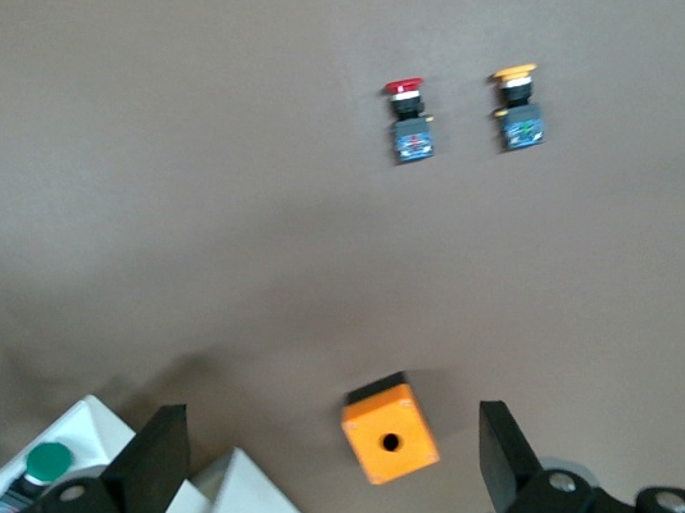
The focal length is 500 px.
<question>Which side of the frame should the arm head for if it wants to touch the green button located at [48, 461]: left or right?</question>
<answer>Left</answer>
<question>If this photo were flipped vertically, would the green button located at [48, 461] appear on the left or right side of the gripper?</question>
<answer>Left</answer>
